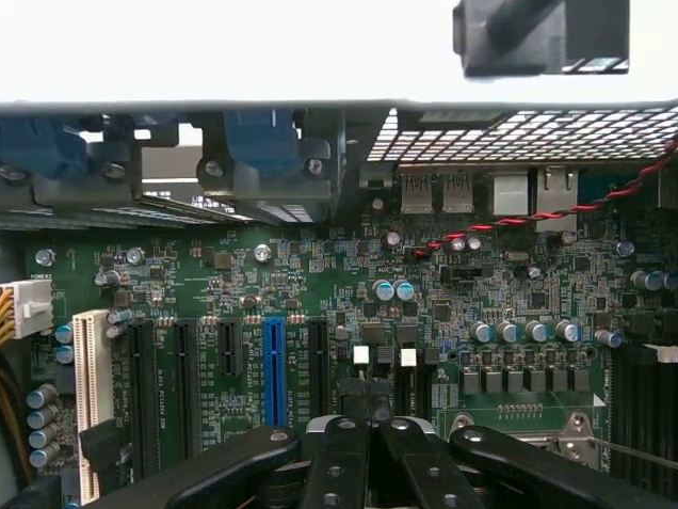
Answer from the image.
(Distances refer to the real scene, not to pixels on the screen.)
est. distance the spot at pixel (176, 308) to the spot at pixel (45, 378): 7.1 cm
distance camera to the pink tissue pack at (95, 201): Can't see any pink tissue pack
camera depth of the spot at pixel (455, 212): 18.3 cm
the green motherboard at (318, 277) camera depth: 19.7 cm
